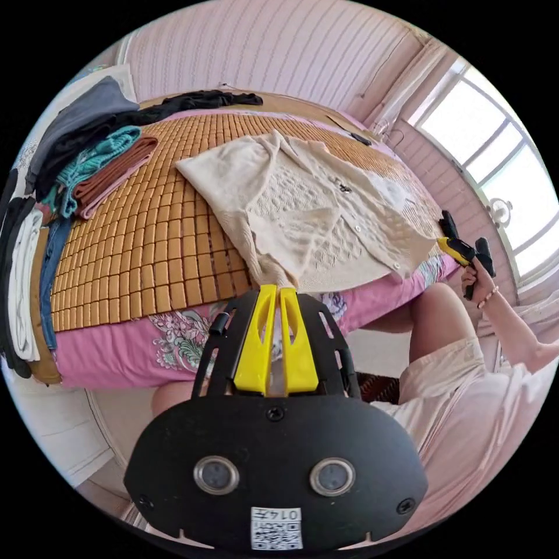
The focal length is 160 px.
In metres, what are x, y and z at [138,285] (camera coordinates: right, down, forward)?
(-0.222, 0.001, 0.193)

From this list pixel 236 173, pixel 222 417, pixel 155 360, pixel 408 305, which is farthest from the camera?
pixel 408 305

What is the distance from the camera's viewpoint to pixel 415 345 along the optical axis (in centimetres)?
35.2

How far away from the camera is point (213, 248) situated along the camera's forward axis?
0.25 m

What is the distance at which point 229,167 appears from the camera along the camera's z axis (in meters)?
0.29

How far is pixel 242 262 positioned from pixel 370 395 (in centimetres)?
48.1

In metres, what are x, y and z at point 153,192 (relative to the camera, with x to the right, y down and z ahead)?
(-0.279, -0.199, 0.253)

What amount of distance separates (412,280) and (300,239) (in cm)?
35.8

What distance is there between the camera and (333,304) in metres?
0.28

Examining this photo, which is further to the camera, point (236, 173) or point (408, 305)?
point (408, 305)

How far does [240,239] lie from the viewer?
0.24m

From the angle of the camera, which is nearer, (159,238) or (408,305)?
(159,238)

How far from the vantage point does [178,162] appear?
0.28m

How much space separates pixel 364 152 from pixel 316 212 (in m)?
0.77

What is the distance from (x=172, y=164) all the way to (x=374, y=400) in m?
0.81

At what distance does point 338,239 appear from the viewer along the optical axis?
1.014ft

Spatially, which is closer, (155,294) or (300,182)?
(155,294)

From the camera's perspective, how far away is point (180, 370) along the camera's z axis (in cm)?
18.9

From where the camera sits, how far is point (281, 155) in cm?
35.9

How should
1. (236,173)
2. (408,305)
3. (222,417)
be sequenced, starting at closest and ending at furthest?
1. (222,417)
2. (236,173)
3. (408,305)

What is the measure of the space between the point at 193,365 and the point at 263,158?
1.494ft

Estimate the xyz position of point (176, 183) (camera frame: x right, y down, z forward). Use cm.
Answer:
(-23.1, -22.0, 26.9)

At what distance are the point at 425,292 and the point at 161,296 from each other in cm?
66.5
